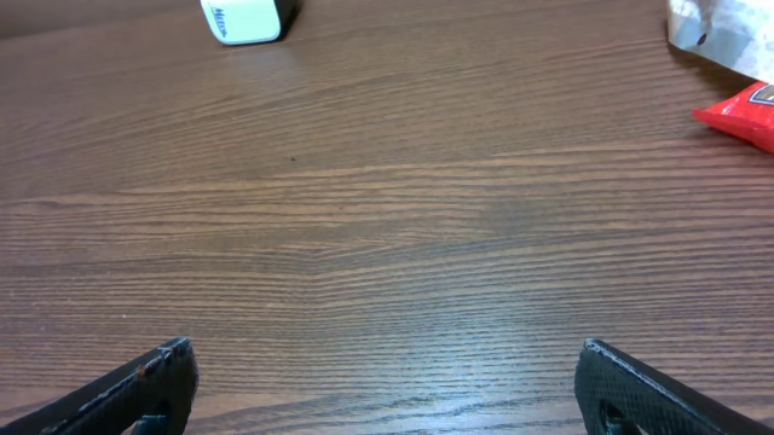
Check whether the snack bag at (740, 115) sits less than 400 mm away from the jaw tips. yes
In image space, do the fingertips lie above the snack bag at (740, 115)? no
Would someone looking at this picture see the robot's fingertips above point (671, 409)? yes
